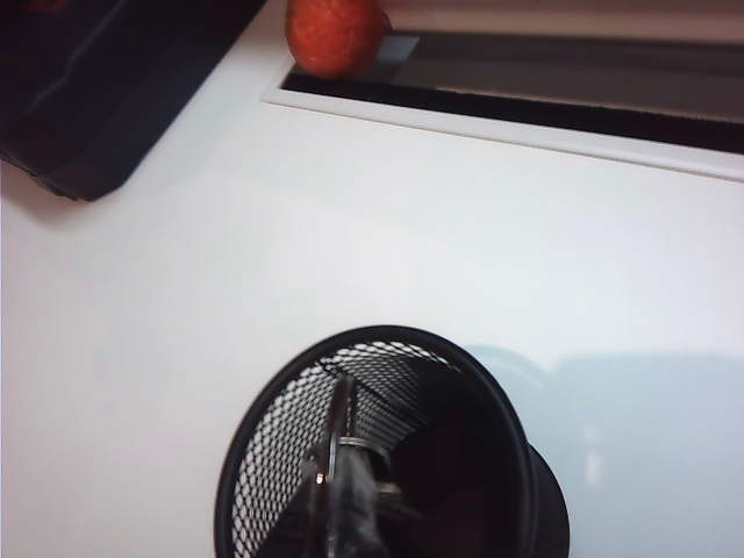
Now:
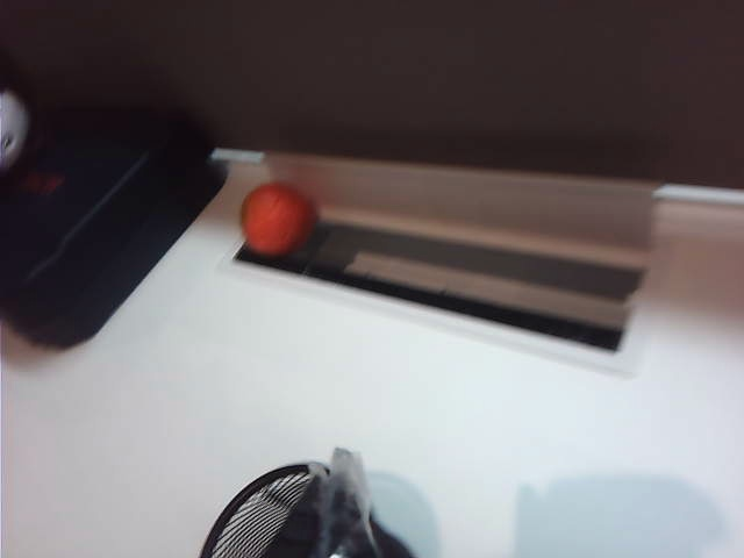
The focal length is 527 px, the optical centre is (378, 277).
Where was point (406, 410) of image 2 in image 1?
[523, 267]
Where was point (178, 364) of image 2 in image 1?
[217, 214]
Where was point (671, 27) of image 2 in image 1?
out of view
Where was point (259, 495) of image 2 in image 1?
[316, 370]
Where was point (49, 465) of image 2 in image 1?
[75, 330]
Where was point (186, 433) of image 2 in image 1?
[228, 294]
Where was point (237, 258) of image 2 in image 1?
[287, 85]
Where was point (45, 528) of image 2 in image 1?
[70, 401]
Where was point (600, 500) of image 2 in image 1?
out of view
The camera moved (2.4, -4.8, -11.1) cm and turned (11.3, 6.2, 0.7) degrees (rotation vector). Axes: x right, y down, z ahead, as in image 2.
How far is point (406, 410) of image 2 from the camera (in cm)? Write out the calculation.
Same point in image 1: (523, 267)
Lens distortion: small
Without the rotation = (523, 267) rotated by (-11.3, -6.2, -0.7) degrees = (465, 370)
Shift in x = 465 - 406 = 59 px
Pixels from centre = 465 - 378 = 87 px
Depth = (focal length * move right - pixels from centre * move ahead) / shift = (527 * 2.4 - 87 * (-11.1)) / 59 = (1264.8 - (-965.7)) / 59 = 2230.5 / 59 = 37.8 cm
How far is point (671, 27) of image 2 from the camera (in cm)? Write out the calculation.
Same point in image 1: out of view, so can't triangulate
Depth by eye ≈ 29.3 cm
